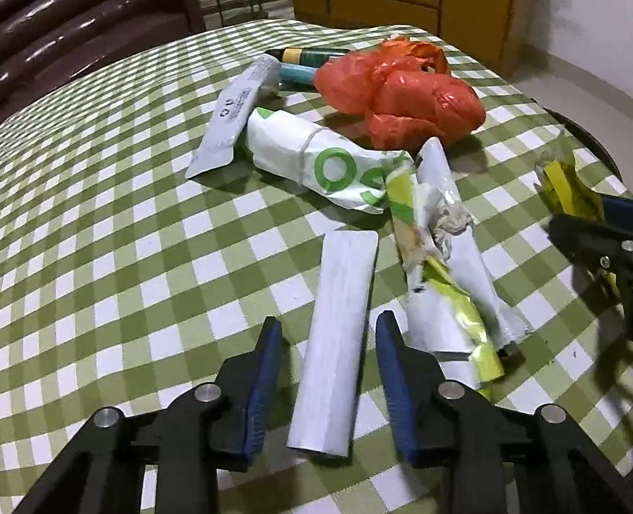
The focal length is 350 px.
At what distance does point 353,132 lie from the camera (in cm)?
17.4

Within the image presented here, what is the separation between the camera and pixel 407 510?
0.259 ft

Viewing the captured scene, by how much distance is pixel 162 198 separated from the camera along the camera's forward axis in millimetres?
166

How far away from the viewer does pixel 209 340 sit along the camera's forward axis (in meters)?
0.119

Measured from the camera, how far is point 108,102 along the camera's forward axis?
0.280 meters

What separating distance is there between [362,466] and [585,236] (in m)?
0.114

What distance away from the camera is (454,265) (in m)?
0.111

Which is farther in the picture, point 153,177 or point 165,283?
point 153,177

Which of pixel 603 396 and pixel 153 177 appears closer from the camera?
pixel 603 396

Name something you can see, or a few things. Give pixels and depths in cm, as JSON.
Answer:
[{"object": "green-checked tablecloth", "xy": [69, 268], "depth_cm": 14.7}, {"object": "white tube", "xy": [337, 347], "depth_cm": 10.2}]

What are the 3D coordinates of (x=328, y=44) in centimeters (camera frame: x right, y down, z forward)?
(0.9, -17.9, 25.5)

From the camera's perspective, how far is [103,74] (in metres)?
0.346

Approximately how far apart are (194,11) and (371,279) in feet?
5.984

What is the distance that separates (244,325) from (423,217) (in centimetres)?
7.5

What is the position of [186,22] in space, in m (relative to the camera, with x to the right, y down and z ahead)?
(-0.662, -1.148, 1.350)

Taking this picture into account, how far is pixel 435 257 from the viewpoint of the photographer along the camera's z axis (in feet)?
0.365

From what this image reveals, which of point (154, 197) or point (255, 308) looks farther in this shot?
point (154, 197)

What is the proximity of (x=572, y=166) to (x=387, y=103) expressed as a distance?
0.291 ft
